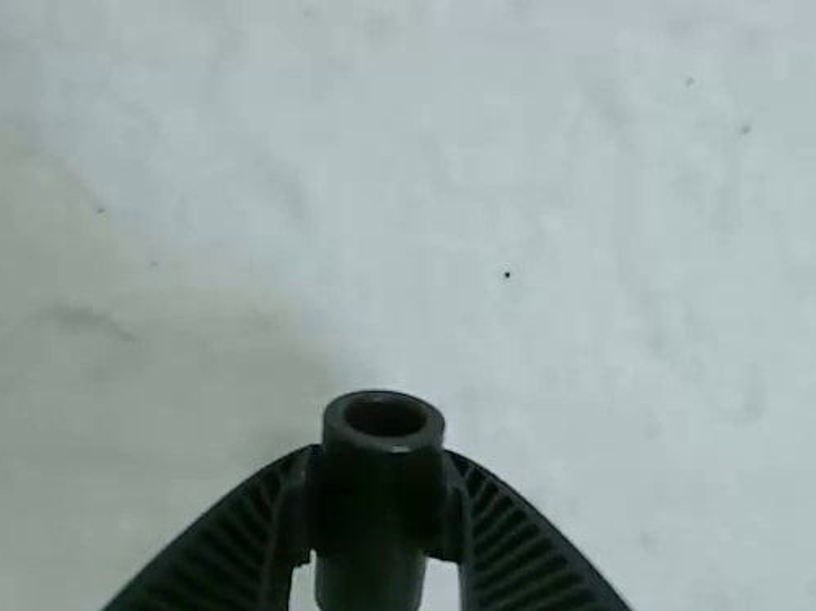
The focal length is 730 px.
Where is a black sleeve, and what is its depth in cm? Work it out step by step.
Position in the image: (372, 536)
Edges: (310, 511), (445, 511)
Span in the image = 445 - 310 = 135 px
True span ~ 2.3 cm
Depth = focal length * true span / span in the image = 730 * 2.3 / 135 = 12.4 cm
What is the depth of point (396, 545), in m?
0.12
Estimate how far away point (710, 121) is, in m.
0.14
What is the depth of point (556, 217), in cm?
13.8
